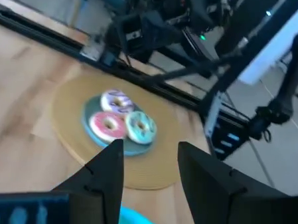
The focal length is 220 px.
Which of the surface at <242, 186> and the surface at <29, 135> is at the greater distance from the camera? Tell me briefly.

The surface at <29, 135> is farther.

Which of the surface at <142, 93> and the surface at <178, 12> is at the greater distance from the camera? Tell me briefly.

The surface at <142, 93> is farther.

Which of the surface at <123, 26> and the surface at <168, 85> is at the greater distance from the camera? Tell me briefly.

The surface at <168, 85> is farther.

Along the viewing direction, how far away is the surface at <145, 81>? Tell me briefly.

The depth is 76.8 cm.

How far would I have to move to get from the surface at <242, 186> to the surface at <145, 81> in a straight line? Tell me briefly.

About 71.6 cm apart.

